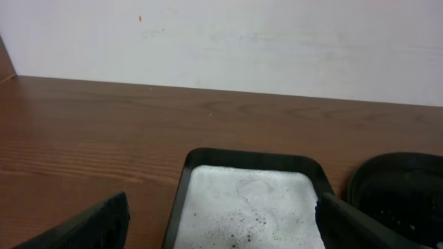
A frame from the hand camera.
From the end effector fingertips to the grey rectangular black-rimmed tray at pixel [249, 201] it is 19.8 centimetres.
